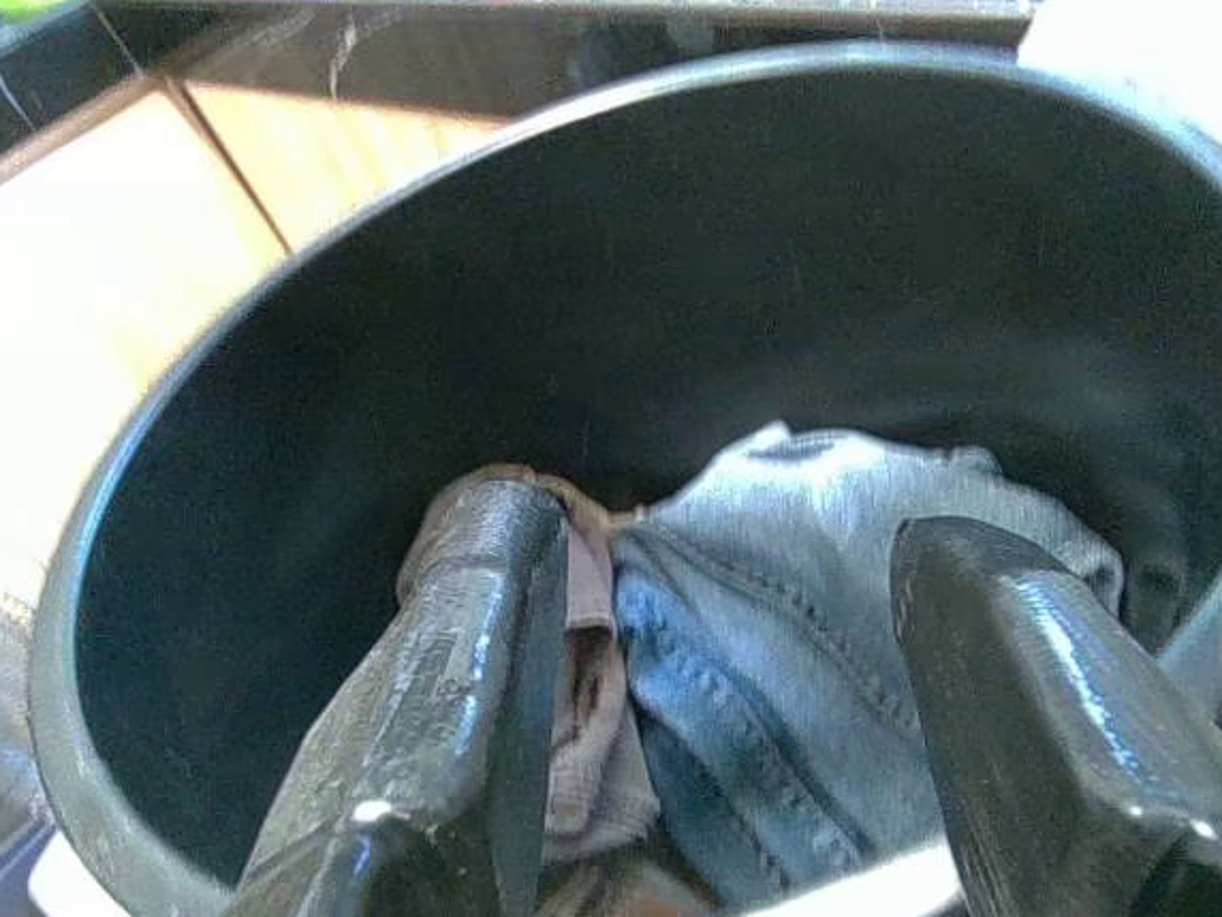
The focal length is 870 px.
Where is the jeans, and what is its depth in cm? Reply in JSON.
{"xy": [768, 678], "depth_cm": 31.3}
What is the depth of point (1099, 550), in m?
0.297
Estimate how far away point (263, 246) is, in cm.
120.0
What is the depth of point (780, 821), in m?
0.290
